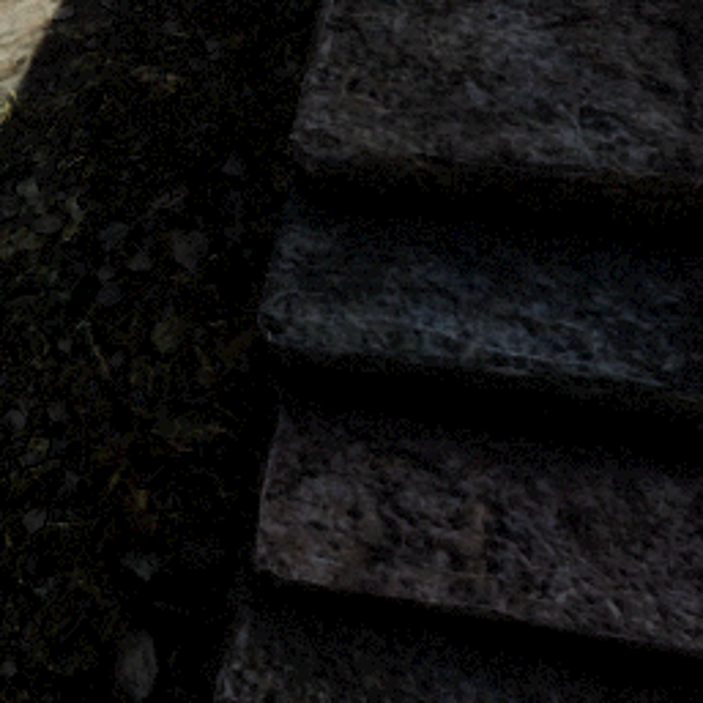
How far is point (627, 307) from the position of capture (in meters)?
2.69

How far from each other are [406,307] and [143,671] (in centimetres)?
162

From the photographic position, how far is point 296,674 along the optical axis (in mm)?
2683

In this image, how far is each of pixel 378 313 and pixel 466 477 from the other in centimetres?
56

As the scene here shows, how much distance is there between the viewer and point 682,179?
2.63 meters

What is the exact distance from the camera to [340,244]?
2.76 metres

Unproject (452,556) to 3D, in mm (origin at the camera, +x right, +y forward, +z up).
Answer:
(266, 2609, -580)

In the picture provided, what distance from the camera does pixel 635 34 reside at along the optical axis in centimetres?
290

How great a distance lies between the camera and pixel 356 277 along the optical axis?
8.84ft

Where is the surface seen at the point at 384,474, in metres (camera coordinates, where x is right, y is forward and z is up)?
(0.08, 2.73, -0.37)

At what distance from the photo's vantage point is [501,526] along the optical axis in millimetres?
2666

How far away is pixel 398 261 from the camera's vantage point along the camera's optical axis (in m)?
2.74

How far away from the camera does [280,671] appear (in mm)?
2684

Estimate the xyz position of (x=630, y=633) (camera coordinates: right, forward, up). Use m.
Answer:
(0.72, 2.55, -0.75)

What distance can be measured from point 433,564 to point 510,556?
0.71 feet
